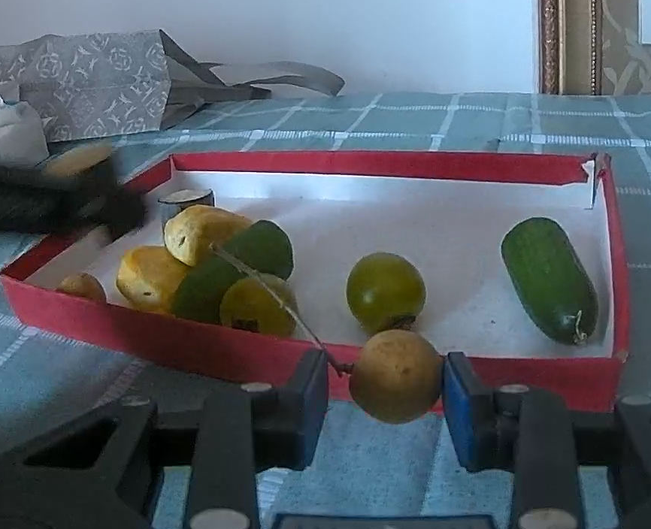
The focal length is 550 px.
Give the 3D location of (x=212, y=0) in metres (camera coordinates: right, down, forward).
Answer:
(-0.190, -0.419, 0.819)

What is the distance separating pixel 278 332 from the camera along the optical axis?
239 millimetres

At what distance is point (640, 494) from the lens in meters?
0.063

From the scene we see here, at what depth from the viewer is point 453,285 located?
0.276 m

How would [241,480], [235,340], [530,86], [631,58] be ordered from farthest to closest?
[530,86] → [631,58] → [235,340] → [241,480]

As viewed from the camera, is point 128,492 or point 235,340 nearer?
point 128,492

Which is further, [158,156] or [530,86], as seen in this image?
[530,86]

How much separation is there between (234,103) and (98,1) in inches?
17.20

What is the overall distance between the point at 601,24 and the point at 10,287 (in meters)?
0.678

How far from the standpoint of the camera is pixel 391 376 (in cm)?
13.2

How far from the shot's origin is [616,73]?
61.3cm

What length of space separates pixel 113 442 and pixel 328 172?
317mm

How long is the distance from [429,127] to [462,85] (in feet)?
1.000

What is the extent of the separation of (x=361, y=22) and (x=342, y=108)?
0.243 meters

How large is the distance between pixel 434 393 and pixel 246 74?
2.092 feet

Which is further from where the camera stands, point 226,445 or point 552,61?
point 552,61

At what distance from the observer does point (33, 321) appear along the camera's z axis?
0.284 meters

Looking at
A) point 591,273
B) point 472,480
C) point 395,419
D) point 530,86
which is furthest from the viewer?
point 530,86

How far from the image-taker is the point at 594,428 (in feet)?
0.266

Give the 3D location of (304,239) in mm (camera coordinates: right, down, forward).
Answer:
(-13, -15, 340)

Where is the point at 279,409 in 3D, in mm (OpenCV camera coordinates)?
(-8, 25, 95)

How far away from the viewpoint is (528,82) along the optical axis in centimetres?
74.0

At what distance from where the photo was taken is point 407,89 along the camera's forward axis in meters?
0.801
